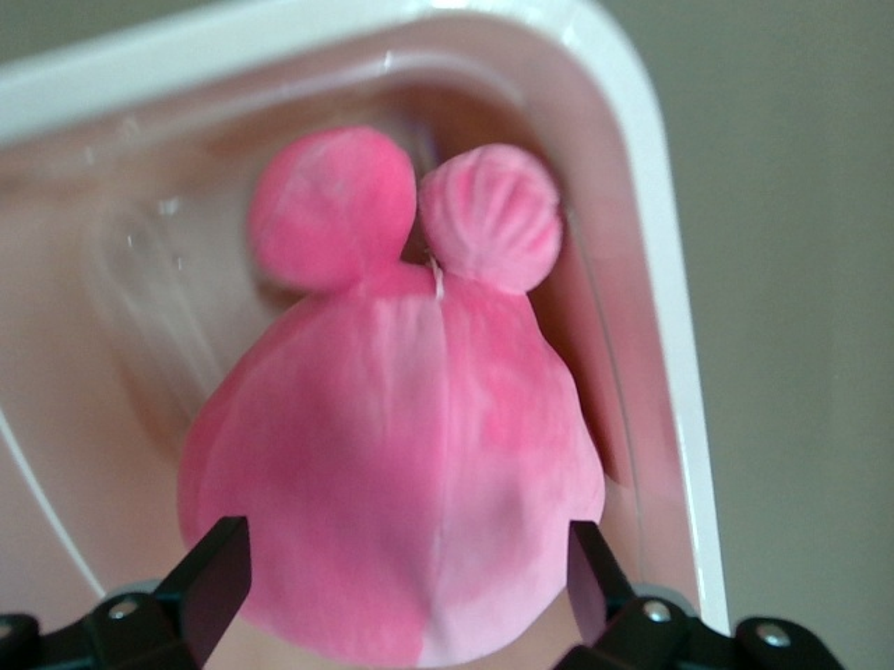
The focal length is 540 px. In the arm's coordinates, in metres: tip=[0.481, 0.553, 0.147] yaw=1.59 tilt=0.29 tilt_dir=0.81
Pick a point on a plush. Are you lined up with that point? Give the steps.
Plush: at (398, 443)
Spot straight below the gripper: (408, 507)
Gap right in the image ≈ -0.002 m
Gap up in the image ≈ 0.020 m
Image right, in the arm's axes = (cos(yaw), sin(yaw)) = (cos(1.59), sin(1.59)) = (-0.019, 1.000)
Image up, in the arm's axes = (-sin(yaw), cos(yaw)) = (-1.000, -0.019)
Move = gap right * image right + gap up * image up = -0.002 * (-0.019, 1.000) + 0.020 * (-1.000, -0.019) = (-0.020, -0.002) m
New position = tip + move = (0.481, 0.553) + (-0.020, -0.002) = (0.461, 0.551) m
Length of the move = sqrt((-0.020)^2 + (-0.002)^2) = 0.02010 m
Lined up (within 0.02 m)? 0.02010 >= 0.02, so no
